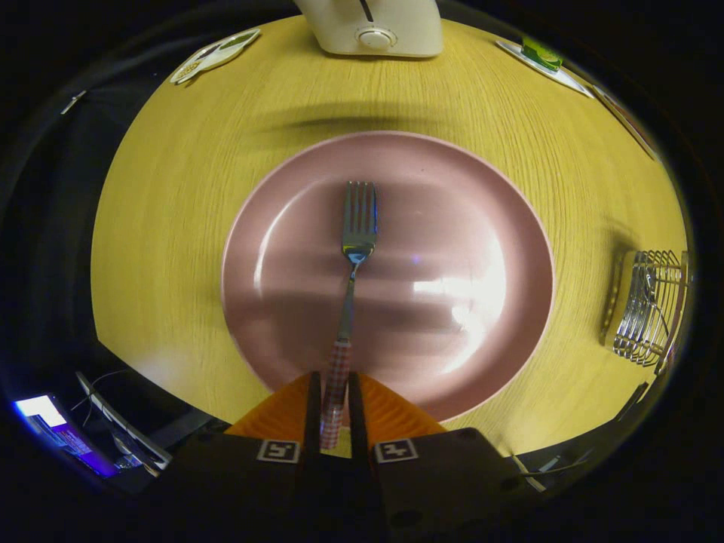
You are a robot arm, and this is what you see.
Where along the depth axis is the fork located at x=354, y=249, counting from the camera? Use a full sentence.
The range from the camera to the fork located at x=354, y=249 is 14.3 cm.
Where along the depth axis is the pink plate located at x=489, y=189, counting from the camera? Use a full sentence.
The range from the camera to the pink plate located at x=489, y=189 is 13.3 cm.
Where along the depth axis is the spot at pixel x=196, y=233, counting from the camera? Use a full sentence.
The range from the camera to the spot at pixel x=196, y=233 is 18.8 cm.
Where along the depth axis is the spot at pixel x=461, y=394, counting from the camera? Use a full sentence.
The range from the camera to the spot at pixel x=461, y=394 is 13.9 cm.
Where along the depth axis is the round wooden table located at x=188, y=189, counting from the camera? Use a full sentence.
The range from the camera to the round wooden table located at x=188, y=189 is 18.9 cm.
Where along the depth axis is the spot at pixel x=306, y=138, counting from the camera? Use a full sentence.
The range from the camera to the spot at pixel x=306, y=138 is 16.8 cm.
